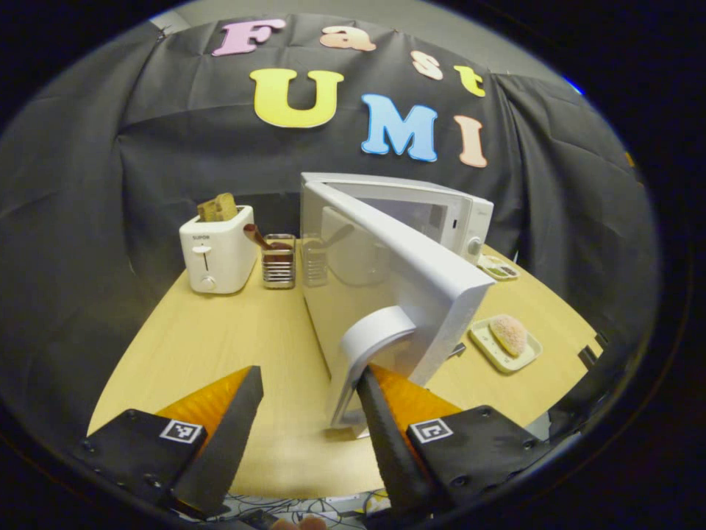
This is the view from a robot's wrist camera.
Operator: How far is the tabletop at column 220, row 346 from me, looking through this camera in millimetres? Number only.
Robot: 324
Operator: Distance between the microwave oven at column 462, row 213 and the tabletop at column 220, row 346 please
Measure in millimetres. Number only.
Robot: 586
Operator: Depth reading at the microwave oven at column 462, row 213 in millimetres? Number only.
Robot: 496
